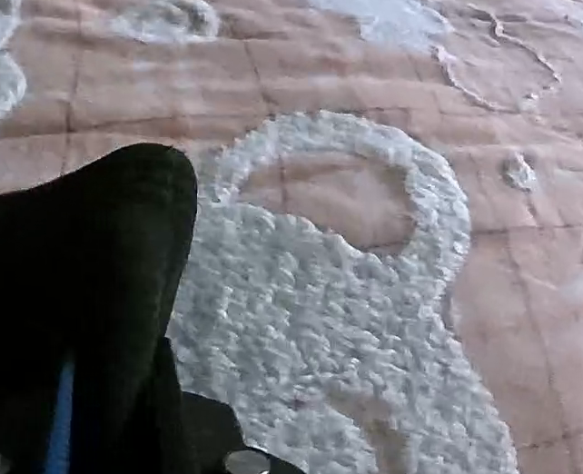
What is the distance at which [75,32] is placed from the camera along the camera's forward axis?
257 millimetres

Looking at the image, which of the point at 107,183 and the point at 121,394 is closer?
the point at 121,394

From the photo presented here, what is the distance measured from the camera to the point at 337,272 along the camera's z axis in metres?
0.169

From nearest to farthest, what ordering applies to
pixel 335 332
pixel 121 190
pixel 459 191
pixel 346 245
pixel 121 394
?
pixel 121 394 < pixel 121 190 < pixel 335 332 < pixel 346 245 < pixel 459 191

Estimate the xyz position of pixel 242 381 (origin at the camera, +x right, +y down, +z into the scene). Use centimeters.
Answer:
(-1.2, 3.7, 14.1)

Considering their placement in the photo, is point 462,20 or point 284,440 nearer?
point 284,440

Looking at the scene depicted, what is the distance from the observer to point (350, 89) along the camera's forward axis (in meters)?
0.242

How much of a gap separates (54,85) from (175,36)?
0.233 ft

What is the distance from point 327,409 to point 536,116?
187mm

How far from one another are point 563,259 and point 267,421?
123 mm

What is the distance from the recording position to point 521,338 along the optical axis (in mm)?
160

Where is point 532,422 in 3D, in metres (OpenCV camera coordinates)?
(0.071, 0.050, 0.140)

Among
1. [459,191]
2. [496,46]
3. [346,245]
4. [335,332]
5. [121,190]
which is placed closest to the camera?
[121,190]

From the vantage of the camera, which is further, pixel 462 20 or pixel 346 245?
pixel 462 20

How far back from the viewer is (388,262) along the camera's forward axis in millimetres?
174

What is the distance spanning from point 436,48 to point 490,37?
0.172 feet

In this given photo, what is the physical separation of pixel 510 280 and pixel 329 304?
6.5 cm

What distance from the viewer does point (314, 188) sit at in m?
0.194

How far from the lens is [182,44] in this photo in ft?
0.844

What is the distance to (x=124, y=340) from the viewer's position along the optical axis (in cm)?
10.7

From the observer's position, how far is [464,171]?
21.2 centimetres

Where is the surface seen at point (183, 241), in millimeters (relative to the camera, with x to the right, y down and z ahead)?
(-27, 1, 139)

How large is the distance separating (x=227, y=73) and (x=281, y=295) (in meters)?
0.122
